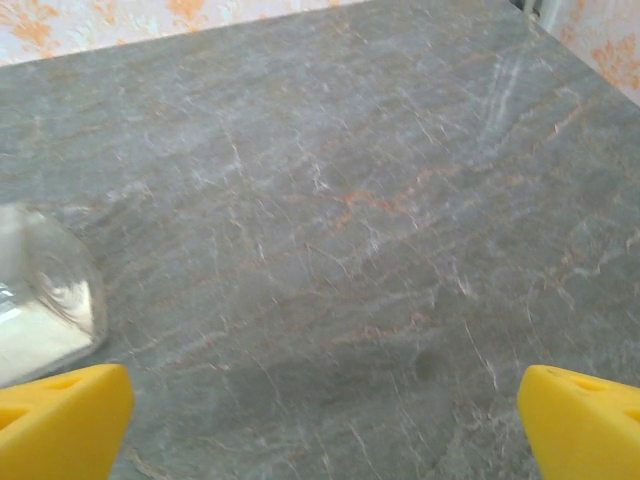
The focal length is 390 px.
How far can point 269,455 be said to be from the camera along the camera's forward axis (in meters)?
0.152

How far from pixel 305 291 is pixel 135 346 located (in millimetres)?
85

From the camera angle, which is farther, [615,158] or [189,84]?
[189,84]

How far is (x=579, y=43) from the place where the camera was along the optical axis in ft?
1.215

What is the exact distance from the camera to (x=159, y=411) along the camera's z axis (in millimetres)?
166

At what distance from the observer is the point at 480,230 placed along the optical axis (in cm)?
20.9

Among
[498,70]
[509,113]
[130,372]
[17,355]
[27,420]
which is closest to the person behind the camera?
[27,420]

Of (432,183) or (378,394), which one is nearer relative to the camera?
(378,394)

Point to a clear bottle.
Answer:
(40, 300)

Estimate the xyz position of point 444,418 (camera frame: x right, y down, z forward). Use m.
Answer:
(0.048, 0.073, 0.155)

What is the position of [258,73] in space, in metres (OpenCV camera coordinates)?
(-0.055, -0.136, 0.324)

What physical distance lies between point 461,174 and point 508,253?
2.36 inches

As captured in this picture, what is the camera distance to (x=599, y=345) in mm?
167

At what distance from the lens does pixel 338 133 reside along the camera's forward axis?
0.268 m

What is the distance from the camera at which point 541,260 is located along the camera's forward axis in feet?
0.640

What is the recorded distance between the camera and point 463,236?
0.208 m

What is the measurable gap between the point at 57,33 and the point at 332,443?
43.0cm

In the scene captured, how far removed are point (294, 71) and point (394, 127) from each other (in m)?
0.110
